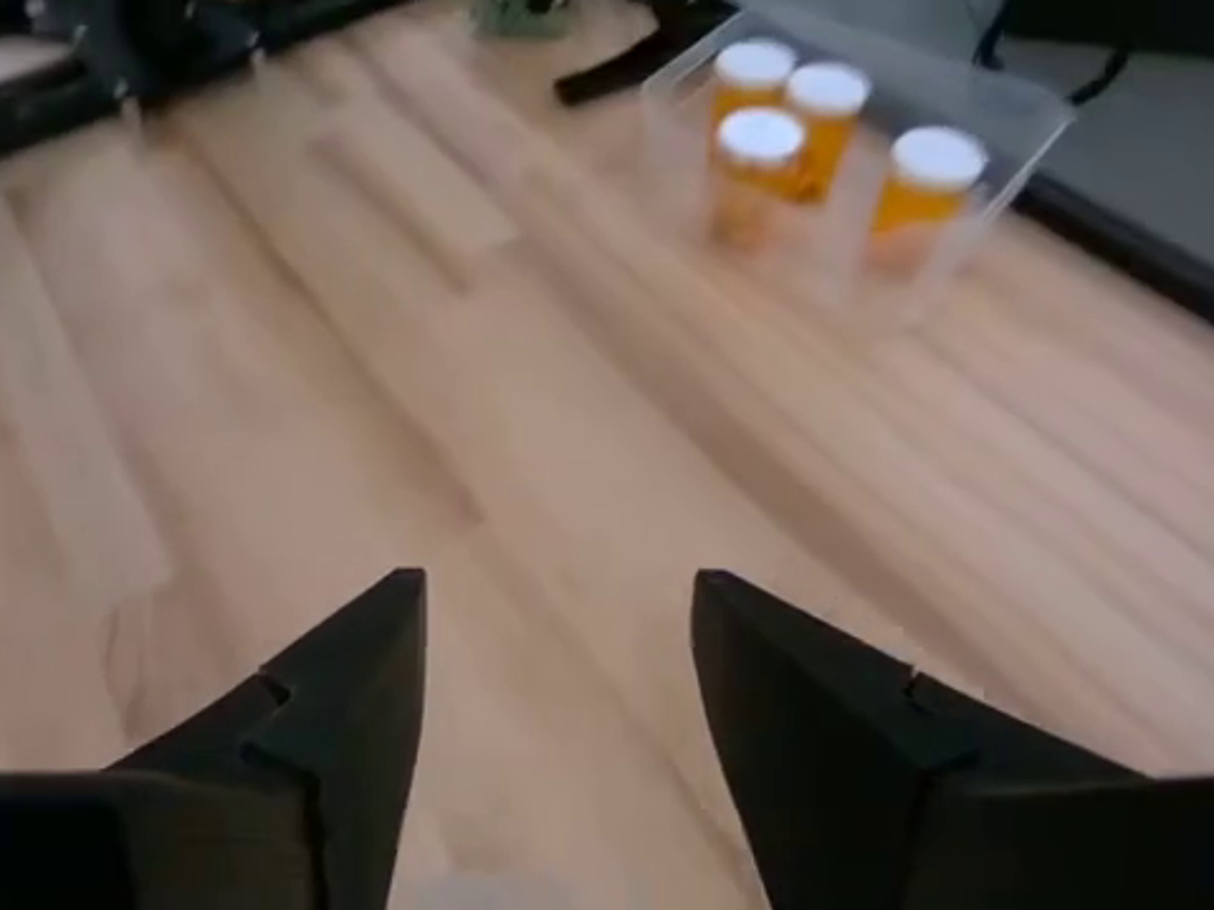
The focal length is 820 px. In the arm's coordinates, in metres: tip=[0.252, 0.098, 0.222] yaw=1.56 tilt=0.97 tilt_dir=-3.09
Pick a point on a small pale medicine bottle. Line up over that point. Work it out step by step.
Small pale medicine bottle: pixel (760, 135)
Spot straight below the gripper: (580, 872)
Offset right in the picture ≈ 0.123 m
Offset up in the picture ≈ 0.366 m
Picture right, in the arm's axes = (cos(yaw), sin(yaw)) = (cos(1.56), sin(1.56)) = (0.011, 1.000)
Picture up, in the arm's axes = (-sin(yaw), cos(yaw)) = (-1.000, 0.011)
Move = offset right · picture right + offset up · picture up = 0.123 · (0.011, 1.000) + 0.366 · (-1.000, 0.011) = (-0.365, 0.127) m
Goal = tip + move = (0.252, 0.098) + (-0.365, 0.127) = (-0.113, 0.225) m
Length of the move = √((-0.365)² + 0.127²) = 0.386 m
Lined up before the move (within 0.02 m)? 0.386 ≥ 0.02, so no
